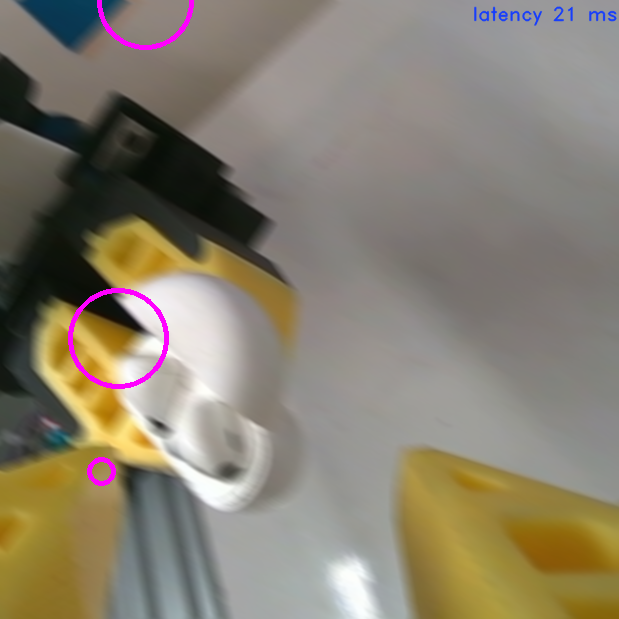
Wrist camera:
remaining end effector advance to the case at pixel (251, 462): 2.2 cm
